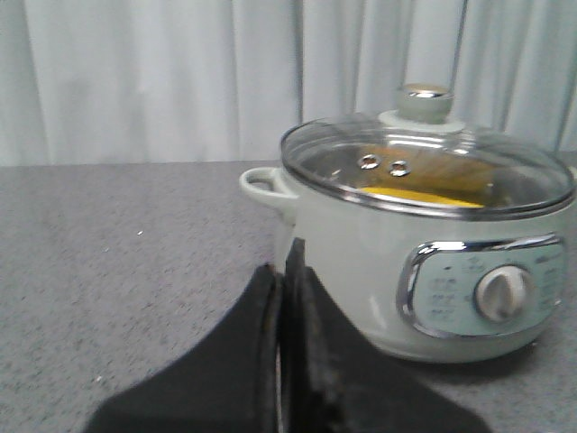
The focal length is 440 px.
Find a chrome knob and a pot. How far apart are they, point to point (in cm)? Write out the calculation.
Chrome knob: at (503, 292), depth ~ 28.3 cm
Pot: at (431, 218), depth ~ 27.9 cm
Offset across the image ~ 6.6 cm
Depth offset = 28.3 - 27.9 = 0.4 cm
Distance = sqrt(offset across the image**2 + depth offset**2) = sqrt(6.6**2 + 0.4**2) = 6.6 cm
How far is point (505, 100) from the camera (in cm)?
87.0
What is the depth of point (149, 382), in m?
0.062
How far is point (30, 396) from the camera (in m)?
0.306
